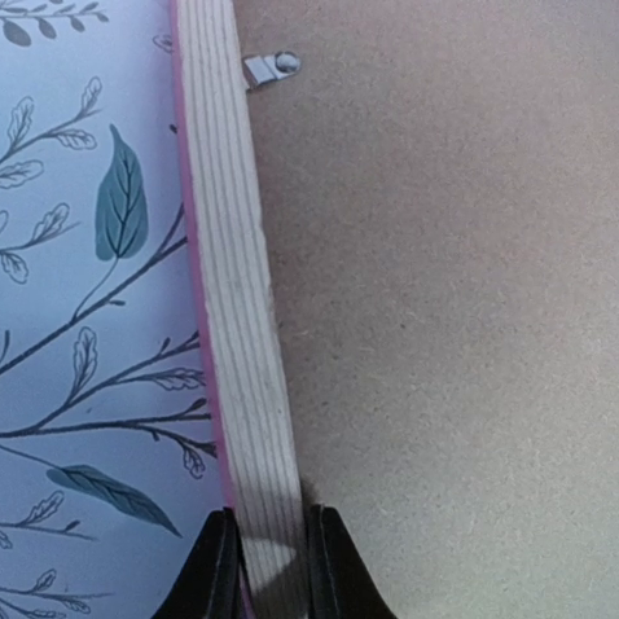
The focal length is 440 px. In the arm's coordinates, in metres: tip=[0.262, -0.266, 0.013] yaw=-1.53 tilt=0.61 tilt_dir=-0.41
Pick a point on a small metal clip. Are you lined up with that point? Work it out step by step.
Small metal clip: at (263, 70)
Where the gripper would land if lowered straight down: (273, 527)
Offset right in the picture ≈ -0.002 m
Offset up in the picture ≈ 0.113 m
Picture right, in the arm's axes = (cos(yaw), sin(yaw)) = (cos(-1.53), sin(-1.53)) = (0.041, -0.999)
Picture up, in the arm's axes = (-sin(yaw), cos(yaw)) = (0.999, 0.041)
Move = offset right × picture right + offset up × picture up = -0.002 × (0.041, -0.999) + 0.113 × (0.999, 0.041) = (0.113, 0.007) m
Target = tip + move = (0.262, -0.266) + (0.113, 0.007) = (0.375, -0.259) m
Distance to move = √(0.113² + 0.007²) = 0.113 m
Lined up (within 0.02 m)? 0.113 ≥ 0.02, so no
